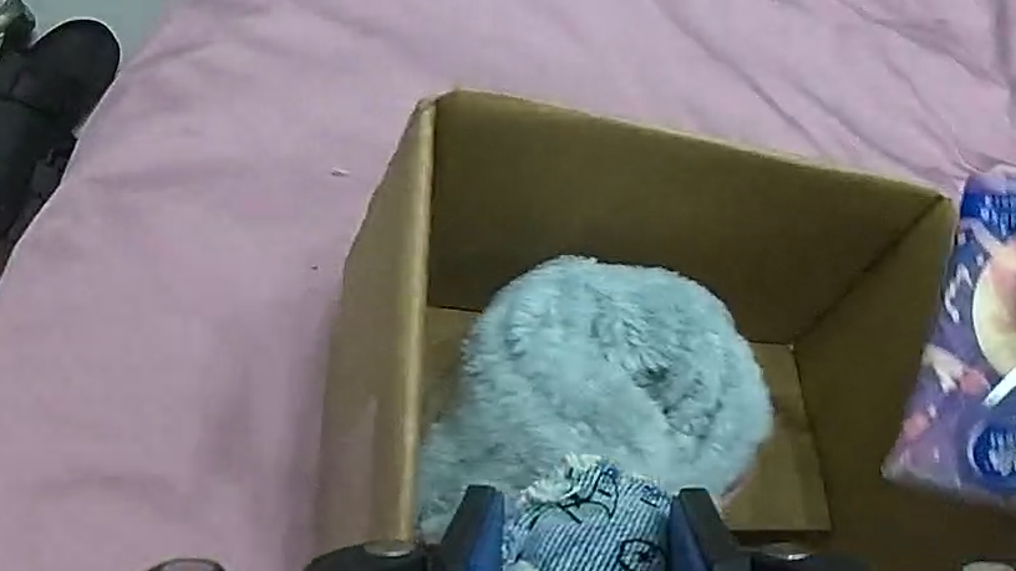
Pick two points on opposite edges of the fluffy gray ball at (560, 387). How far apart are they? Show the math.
True size ~ 8.2 cm
Endpoints: (443, 404), (756, 360)
Size in the image = sqrt((756 - 443)**2 + (404 - 360)**2) = 316 px
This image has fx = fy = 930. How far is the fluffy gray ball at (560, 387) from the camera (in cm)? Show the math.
Depth = focal length * true size / size in the image = 930 * 8.2 / 316 = 24.1 cm
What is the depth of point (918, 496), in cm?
25.1
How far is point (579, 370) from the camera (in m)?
0.217
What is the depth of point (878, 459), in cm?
27.2
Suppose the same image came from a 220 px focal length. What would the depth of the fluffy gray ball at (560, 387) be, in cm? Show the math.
Depth = focal length * true size / size in the image = 220 * 8.2 / 316 = 5.7 cm
